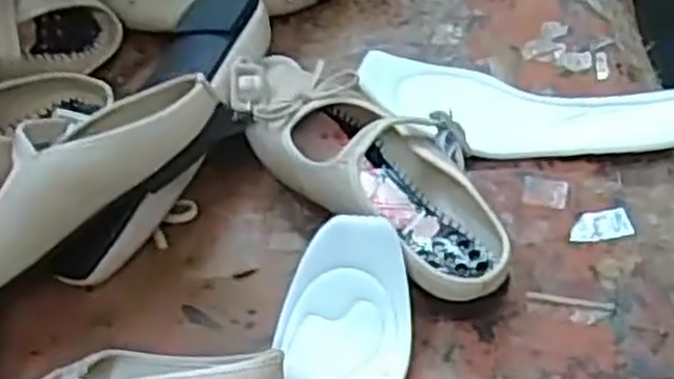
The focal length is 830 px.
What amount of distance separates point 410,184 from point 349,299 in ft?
0.329

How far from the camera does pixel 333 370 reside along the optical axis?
0.458 metres

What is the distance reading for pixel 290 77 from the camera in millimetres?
584

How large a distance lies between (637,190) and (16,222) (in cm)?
37.1

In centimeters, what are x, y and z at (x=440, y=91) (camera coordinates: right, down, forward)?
(7.5, -7.0, 58.8)

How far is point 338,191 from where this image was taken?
49.9cm

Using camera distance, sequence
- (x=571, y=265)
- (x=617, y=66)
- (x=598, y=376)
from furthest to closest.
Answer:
(x=617, y=66), (x=571, y=265), (x=598, y=376)

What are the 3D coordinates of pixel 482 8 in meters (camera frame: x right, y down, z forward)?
(0.117, -0.146, 0.656)

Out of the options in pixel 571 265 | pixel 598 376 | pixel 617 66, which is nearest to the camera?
pixel 598 376

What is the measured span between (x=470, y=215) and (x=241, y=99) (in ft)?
0.553

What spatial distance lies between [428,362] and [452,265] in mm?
61

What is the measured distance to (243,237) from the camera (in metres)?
0.537

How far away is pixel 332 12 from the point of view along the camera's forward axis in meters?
0.673

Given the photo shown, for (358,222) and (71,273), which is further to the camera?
(71,273)

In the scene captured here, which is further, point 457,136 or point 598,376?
point 457,136

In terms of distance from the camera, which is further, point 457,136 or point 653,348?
point 457,136

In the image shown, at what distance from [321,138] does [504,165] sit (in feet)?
0.422

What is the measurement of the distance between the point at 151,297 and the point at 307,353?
4.46 inches

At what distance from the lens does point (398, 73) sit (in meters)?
0.595

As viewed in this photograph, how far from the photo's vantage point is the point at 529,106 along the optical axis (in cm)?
56.8

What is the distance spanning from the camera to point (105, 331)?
0.504 meters

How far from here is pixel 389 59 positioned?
1.961ft

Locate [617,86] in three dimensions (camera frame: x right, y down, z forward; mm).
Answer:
(199, -73, 575)
